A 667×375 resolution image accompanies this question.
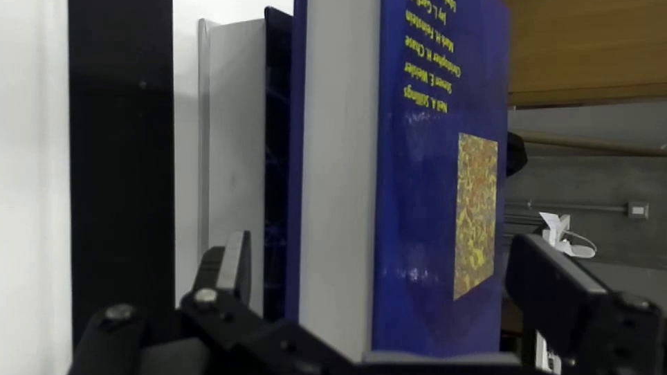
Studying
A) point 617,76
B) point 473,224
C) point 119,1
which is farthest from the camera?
point 617,76

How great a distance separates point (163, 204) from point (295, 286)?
3.69 inches

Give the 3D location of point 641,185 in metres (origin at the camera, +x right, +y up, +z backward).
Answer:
(1.670, 0.013, -2.780)

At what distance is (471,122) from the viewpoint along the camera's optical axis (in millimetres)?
229

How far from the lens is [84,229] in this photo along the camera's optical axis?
0.19m

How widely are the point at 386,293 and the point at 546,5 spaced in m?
3.72

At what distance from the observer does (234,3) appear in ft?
0.88

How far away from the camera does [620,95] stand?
3.12m

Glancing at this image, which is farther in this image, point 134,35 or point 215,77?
point 215,77

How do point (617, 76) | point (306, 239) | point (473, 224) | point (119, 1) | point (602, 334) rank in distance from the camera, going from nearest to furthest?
1. point (602, 334)
2. point (306, 239)
3. point (119, 1)
4. point (473, 224)
5. point (617, 76)

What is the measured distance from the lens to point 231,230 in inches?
9.86

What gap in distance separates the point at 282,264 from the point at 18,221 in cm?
13.0

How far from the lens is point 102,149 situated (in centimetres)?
19.6

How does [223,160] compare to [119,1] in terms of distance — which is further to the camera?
[223,160]

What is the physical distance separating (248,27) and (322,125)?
106 mm

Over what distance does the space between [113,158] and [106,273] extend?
0.168 ft

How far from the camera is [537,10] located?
3383 millimetres

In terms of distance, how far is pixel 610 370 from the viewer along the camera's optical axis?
91 millimetres

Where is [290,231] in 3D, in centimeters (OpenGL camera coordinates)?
(-1.6, -1.6, -17.4)

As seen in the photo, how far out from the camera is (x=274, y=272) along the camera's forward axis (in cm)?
23.6

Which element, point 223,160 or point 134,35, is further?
point 223,160

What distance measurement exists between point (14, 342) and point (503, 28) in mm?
278

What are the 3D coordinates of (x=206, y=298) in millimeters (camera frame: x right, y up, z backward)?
(-30, -26, -110)
